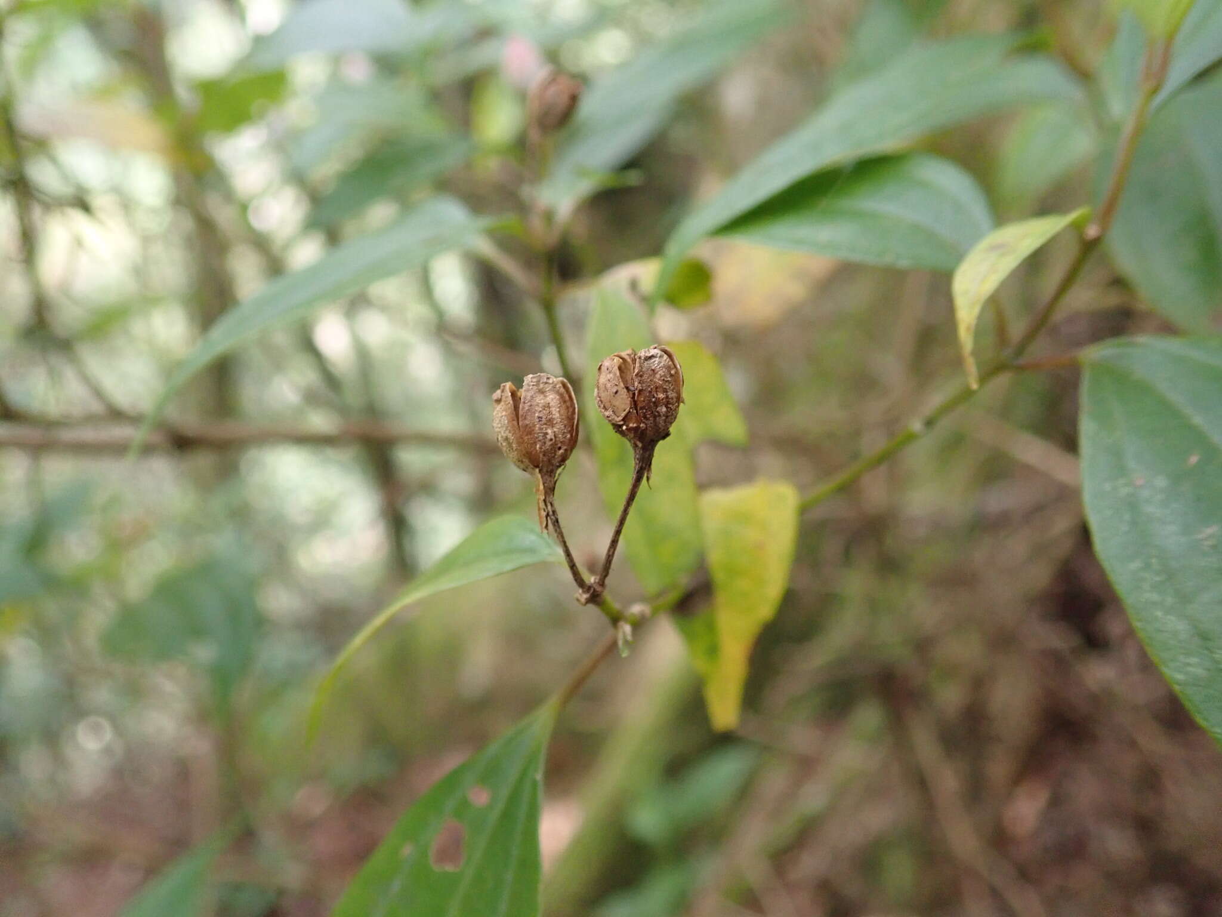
Say whether the twig at pixel (1044, 313) sits closer to the lens than the spot at (537, 446) does. Write 1 for yes and 0 for no.
Answer: 0
distance camera the spot at (1214, 137)
In mm, please. Roughly is fine.
Answer: 121 millimeters
Tell me by how much the out-of-focus green leaf at pixel (882, 120) is farther from the camera than the brown seed pod at pixel (641, 394). In mm, please. Roughly is fine.
Answer: 32 millimeters
The dried seed capsule at pixel (538, 430) is how far from the camera, in mm? Roughly is fine.
Answer: 77 millimeters
Is the spot at (1221, 114) nearer the camera than the spot at (1153, 412), or is it the reverse?
Answer: the spot at (1153, 412)
